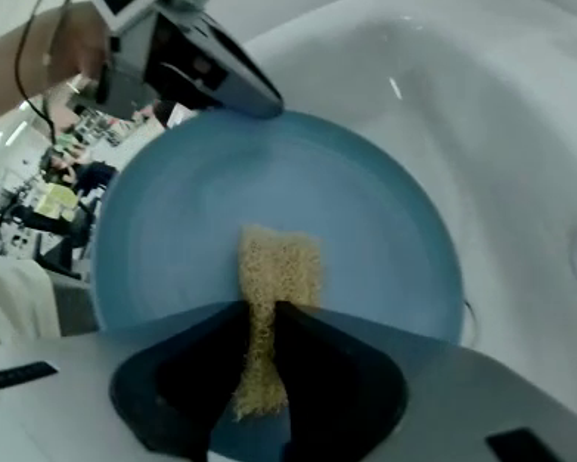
[INFO] point <452, 65> depth from viewpoint: 131 millimeters
[INFO] point <465, 154> depth from viewpoint: 155 millimeters
[INFO] camera-nearest of point <77, 236> and point <456, 101>: Point <456, 101>
[INFO] more distant: point <368, 2> or point <270, 374>: Point <368, 2>
[INFO] point <433, 12> z distance from camera: 130 millimeters
[INFO] Euclidean point <456, 101>–point <433, 12>: 93 millimeters
